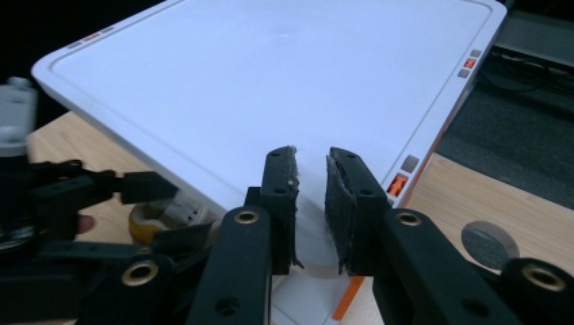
Measured point to point, the grey grommet at x=489, y=244 and the spot at pixel x=293, y=308 are 7.7 inches apart.
Comparing the grey grommet at x=489, y=244 and the spot at pixel x=293, y=308, the smaller distance from the camera belongs to the spot at pixel x=293, y=308.
Looking through the camera, the spot at pixel x=447, y=114 is about 5.7 inches away.
